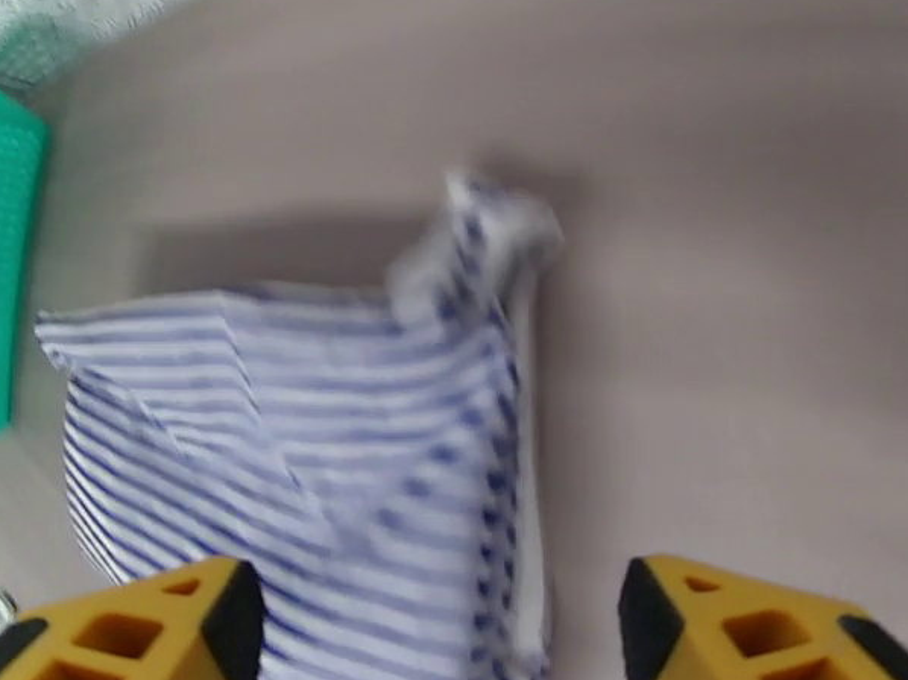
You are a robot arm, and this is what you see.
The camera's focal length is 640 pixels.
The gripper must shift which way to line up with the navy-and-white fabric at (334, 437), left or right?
Left.
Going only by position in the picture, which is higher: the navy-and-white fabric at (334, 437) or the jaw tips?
The navy-and-white fabric at (334, 437).
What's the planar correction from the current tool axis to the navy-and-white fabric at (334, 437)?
3.9 cm to the left, 4.6 cm down.
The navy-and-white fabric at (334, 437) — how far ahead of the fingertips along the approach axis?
8.9 cm.
